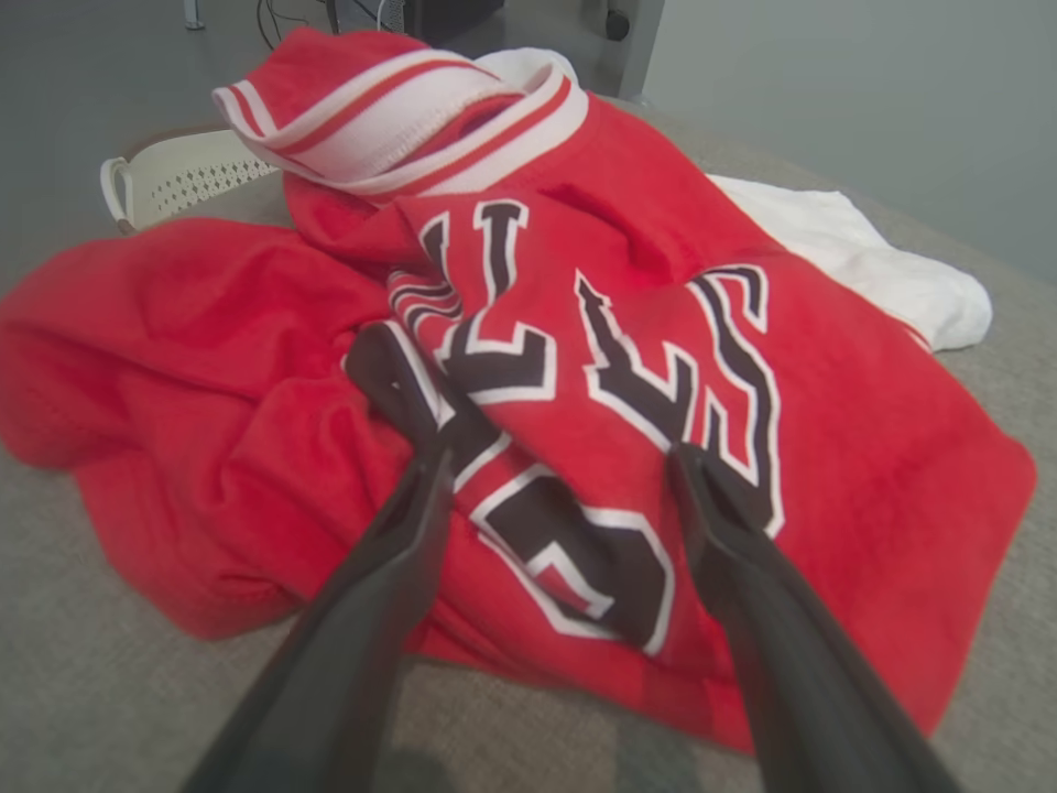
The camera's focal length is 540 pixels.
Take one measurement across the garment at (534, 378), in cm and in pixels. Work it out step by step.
Actual size ~ 24.5 cm
Edge pixels: (33, 272), (1035, 484)
Apparent size = sqrt((1035 - 33)**2 + (484 - 272)**2) = 1024 px
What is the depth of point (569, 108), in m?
0.159
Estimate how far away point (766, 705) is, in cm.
6.5
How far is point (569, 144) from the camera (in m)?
0.151
